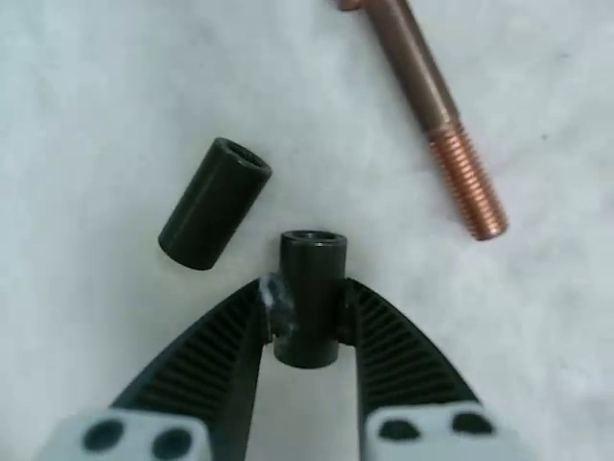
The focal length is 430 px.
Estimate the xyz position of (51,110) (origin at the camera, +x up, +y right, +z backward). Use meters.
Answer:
(0.039, -0.086, -0.142)

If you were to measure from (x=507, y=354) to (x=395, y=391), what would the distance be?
40mm

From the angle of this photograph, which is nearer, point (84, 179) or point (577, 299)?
point (577, 299)

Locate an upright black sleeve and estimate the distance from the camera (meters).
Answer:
(309,257), 0.112 meters

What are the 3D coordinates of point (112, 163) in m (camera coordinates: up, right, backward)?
(0.021, -0.064, -0.137)

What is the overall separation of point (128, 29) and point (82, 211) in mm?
59

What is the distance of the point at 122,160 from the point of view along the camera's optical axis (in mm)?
136

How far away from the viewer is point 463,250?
0.111m

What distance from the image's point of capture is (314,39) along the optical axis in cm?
11.5

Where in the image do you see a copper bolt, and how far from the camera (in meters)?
(432,107), 0.107 meters

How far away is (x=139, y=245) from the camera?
0.138 meters

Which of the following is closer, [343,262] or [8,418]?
[343,262]

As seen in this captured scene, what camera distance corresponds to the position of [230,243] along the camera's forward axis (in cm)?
12.9

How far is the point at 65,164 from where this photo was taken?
0.467ft

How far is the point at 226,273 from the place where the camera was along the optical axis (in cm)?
13.1

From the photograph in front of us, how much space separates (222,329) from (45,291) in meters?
0.083

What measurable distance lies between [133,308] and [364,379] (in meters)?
0.085

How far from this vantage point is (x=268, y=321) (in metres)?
0.118
